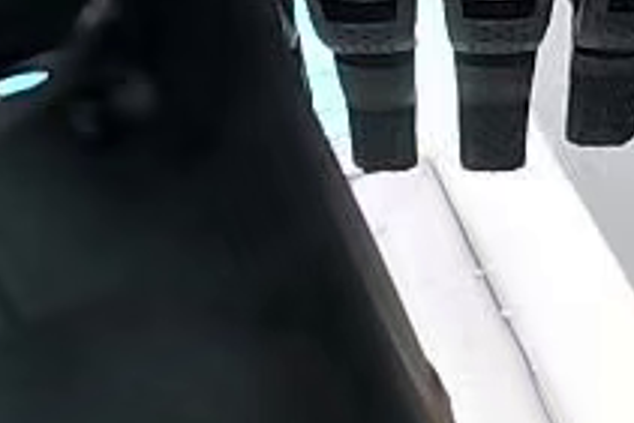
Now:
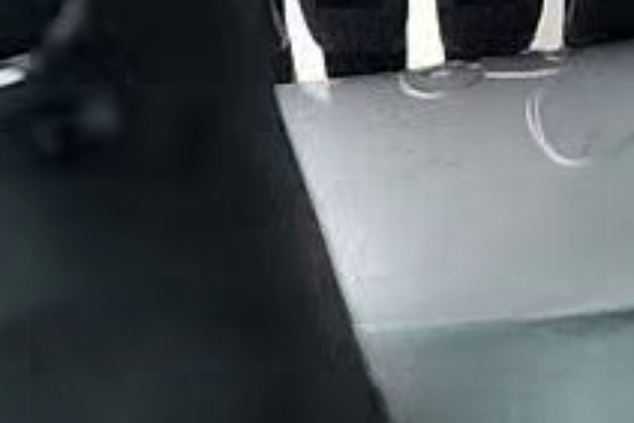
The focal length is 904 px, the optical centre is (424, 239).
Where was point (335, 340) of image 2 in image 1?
on the gripper
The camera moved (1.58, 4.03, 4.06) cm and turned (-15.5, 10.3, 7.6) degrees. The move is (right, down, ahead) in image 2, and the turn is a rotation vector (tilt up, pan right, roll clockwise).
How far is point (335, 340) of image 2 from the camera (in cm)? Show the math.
Match in image 1: it moves with the camera, so can't triangulate
Depth ~ 6.1 cm
